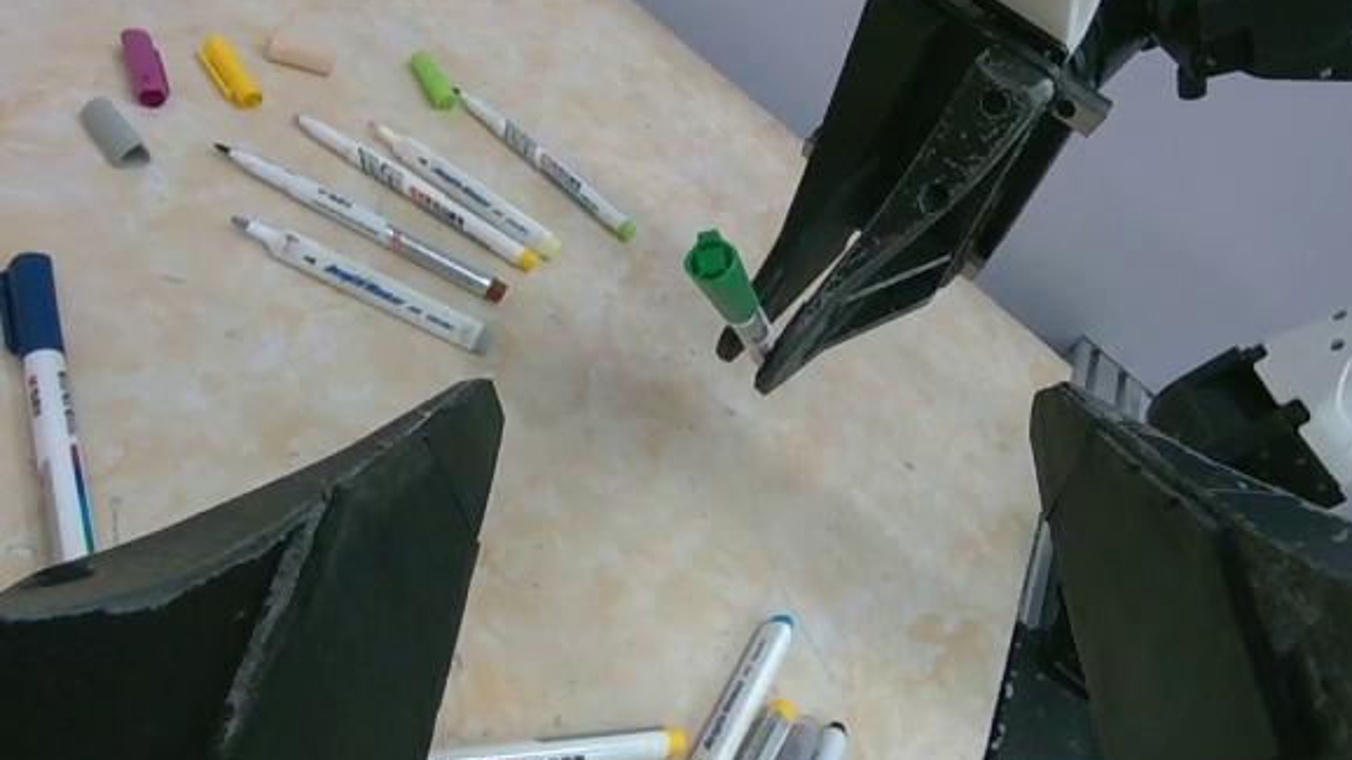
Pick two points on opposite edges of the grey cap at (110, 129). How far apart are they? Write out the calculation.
True span ≈ 3.2 cm
Endpoints: (89, 101), (138, 167)
Span in the image = √((138 − 89)² + (167 − 101)²) = 82 px
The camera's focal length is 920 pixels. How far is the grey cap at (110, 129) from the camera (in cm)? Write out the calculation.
Distance = focal length × true span ÷ span in the image = 920 × 3.2 ÷ 82 = 35.9 cm
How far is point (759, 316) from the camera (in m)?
0.251
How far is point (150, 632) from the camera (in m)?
0.066
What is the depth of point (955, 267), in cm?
31.8
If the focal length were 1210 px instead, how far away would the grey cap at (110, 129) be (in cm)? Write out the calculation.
Distance = focal length × true span ÷ span in the image = 1210 × 3.2 ÷ 82 = 47.2 cm
